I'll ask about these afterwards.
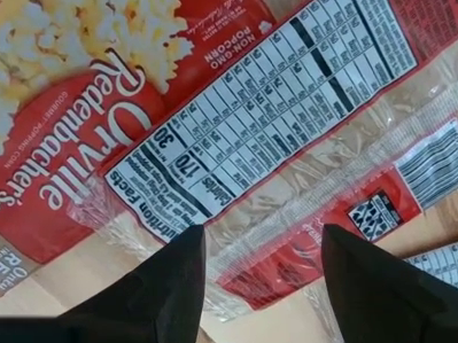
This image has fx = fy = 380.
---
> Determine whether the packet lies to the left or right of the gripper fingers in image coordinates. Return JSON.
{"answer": "right"}
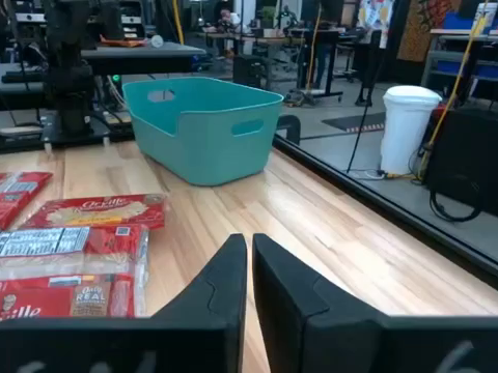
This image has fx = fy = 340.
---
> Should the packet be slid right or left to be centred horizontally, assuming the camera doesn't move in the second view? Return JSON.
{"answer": "right"}
